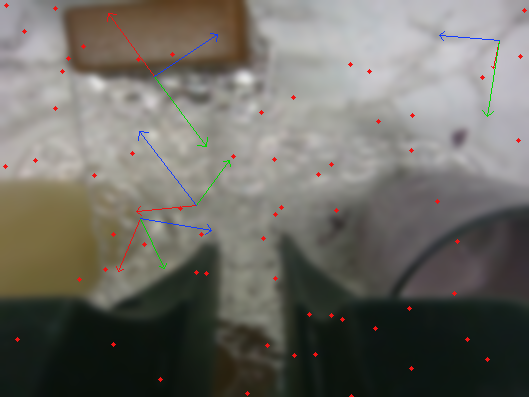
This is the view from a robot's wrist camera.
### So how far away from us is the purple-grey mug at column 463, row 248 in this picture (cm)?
about 18.0cm

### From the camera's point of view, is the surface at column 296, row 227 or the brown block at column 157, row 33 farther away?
the surface at column 296, row 227

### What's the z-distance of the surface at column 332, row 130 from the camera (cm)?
about 17.6cm

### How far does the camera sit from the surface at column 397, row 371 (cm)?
about 2.9cm

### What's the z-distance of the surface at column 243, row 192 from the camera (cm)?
about 11.9cm

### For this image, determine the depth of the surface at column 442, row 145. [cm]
about 17.2cm

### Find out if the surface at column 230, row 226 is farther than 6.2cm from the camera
yes

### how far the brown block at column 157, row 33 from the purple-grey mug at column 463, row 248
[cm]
about 18.3cm

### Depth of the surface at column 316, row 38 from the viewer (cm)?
about 16.5cm

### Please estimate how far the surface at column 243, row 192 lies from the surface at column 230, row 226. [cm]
about 1.4cm

